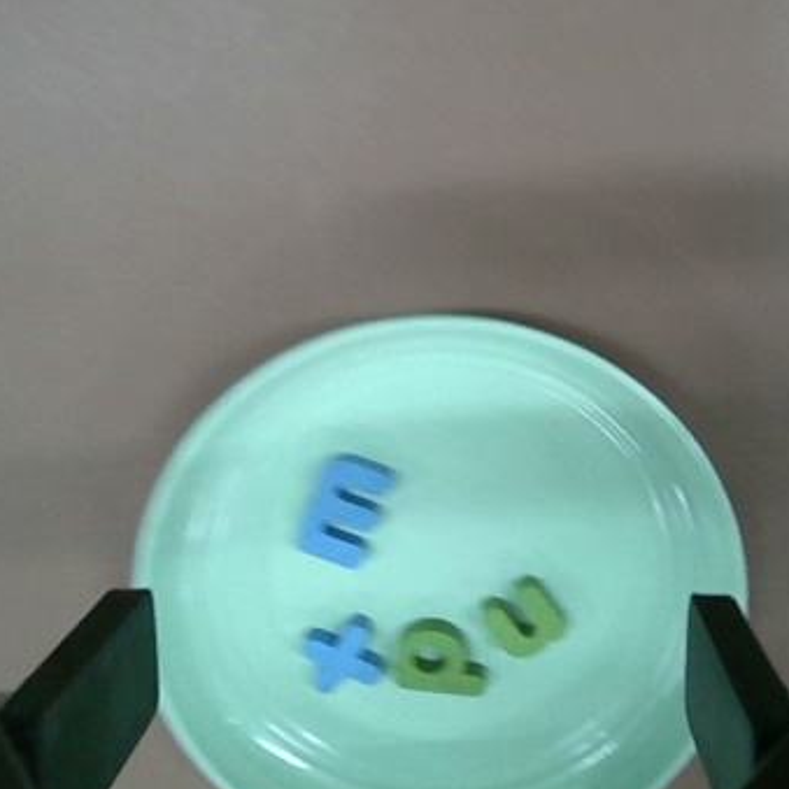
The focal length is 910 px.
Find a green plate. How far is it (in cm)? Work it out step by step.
Position in the image: (541, 466)
Endpoints: (138, 584), (745, 584)
Size in pixels = 745 − 138 = 607 px
Actual size ≈ 19.7 cm
Depth = focal length × actual size / size in pixels = 910 × 19.7 / 607 = 29.5 cm
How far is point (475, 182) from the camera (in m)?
0.295
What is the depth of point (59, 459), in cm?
31.0
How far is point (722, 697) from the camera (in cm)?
12.6
